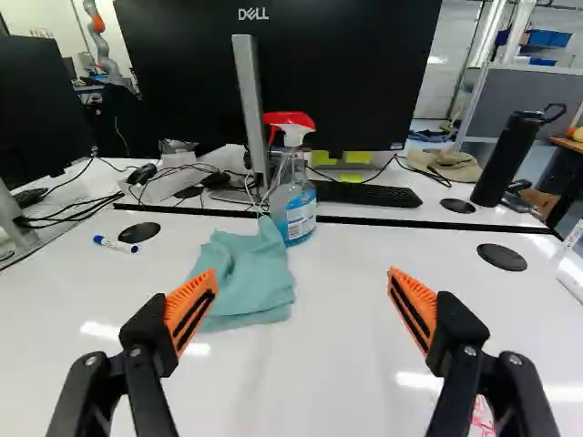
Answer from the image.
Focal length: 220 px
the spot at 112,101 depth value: 279.8 centimetres.
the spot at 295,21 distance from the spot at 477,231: 64.3 centimetres.
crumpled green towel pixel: 247,279
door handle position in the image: Not in frame.
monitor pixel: 301,73
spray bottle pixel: 300,203
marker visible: Yes.
